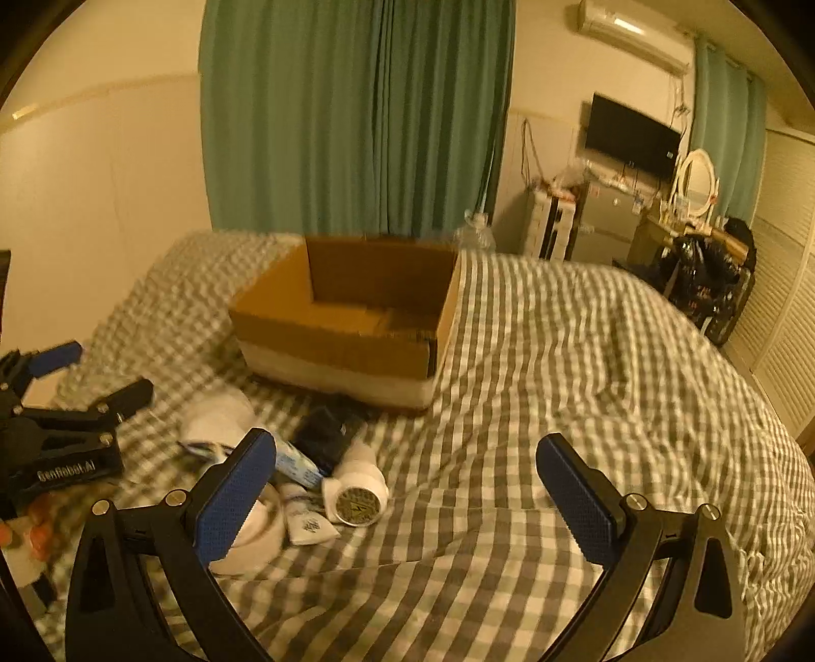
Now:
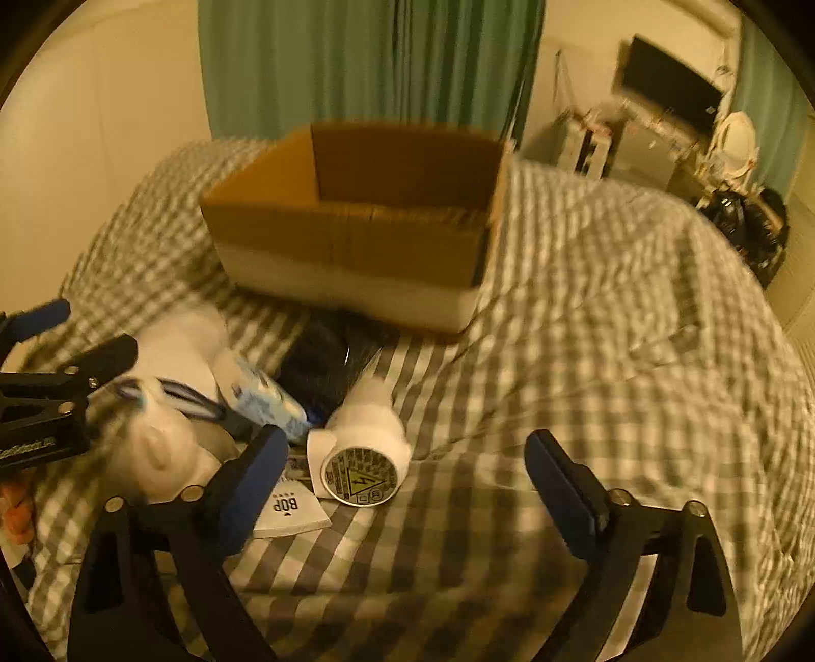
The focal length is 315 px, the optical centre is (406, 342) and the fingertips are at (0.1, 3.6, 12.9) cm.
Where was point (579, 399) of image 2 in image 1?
[508, 449]
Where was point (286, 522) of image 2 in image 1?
[312, 536]
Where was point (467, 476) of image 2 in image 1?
[425, 502]
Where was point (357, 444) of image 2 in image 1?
[353, 485]
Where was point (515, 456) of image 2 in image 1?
[457, 487]
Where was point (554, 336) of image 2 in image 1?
[494, 406]
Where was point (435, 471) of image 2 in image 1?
[405, 501]
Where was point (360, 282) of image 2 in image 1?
[349, 376]
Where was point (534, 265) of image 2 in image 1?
[484, 349]
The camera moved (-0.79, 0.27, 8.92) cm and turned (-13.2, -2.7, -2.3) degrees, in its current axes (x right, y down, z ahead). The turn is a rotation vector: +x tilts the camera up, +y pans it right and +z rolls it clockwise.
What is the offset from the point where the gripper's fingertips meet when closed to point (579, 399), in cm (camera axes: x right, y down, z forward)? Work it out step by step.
In image 1: (508, 449)
Lens distortion: too large to triangulate
Depth by eye: about 15.5 cm
Right of the camera: about 9.7 cm
Down from the camera: about 3.2 cm
From the fingertips = (right, down, depth) - fingertips = (9.7, 3.2, 15.5) - (0.1, 3.6, 12.9) = (9.6, -0.4, 2.6) cm
Between the fingers? no
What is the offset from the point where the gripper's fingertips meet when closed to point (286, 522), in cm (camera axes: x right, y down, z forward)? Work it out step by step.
In image 1: (312, 536)
Lens distortion: too large to triangulate
Depth by eye: about 11.1 cm
Right of the camera: about -5.1 cm
Down from the camera: about 7.7 cm
From the fingertips = (right, down, depth) - fingertips = (-5.1, 7.7, 11.1) - (0.1, 3.6, 12.9) = (-5.2, 4.1, -1.8) cm
Between the fingers? no
